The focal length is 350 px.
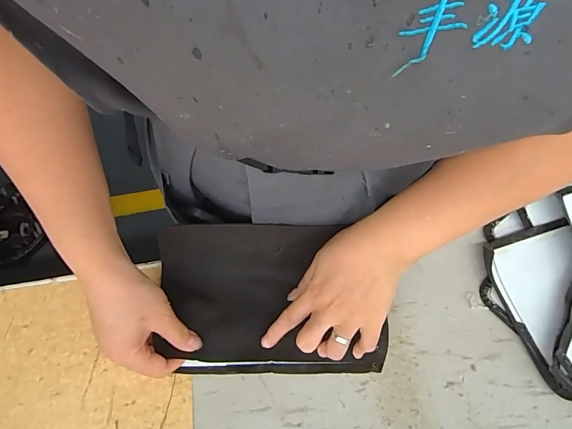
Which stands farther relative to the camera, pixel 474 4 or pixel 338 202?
pixel 338 202

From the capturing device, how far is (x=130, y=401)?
0.324 m

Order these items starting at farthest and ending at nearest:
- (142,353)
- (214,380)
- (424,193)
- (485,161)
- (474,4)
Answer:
(214,380) > (142,353) > (424,193) > (485,161) > (474,4)

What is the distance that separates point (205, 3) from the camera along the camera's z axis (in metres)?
0.109

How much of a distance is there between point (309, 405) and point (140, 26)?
316 mm

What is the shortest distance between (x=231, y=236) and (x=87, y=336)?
0.176 m

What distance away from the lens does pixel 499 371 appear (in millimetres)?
324

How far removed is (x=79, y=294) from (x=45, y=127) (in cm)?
19.1

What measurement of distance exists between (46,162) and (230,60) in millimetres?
204

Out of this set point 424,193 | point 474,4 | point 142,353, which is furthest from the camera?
point 142,353

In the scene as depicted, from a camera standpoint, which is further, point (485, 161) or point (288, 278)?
point (288, 278)

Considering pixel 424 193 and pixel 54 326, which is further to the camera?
pixel 54 326

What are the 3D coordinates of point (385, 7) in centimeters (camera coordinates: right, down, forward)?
(2.8, -5.9, 10.1)

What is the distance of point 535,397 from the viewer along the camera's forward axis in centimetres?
31.2

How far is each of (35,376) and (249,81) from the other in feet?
1.201

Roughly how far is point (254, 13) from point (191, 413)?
0.327 metres

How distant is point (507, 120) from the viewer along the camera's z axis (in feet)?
0.465

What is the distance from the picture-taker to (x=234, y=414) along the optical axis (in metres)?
0.316

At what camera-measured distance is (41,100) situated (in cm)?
25.1

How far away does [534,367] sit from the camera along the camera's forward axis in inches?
12.64

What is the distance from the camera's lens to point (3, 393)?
1.083 feet

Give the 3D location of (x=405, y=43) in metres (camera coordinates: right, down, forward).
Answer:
(0.037, -0.053, 0.109)

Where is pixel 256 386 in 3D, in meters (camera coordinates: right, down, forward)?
(-0.027, 0.159, 0.327)
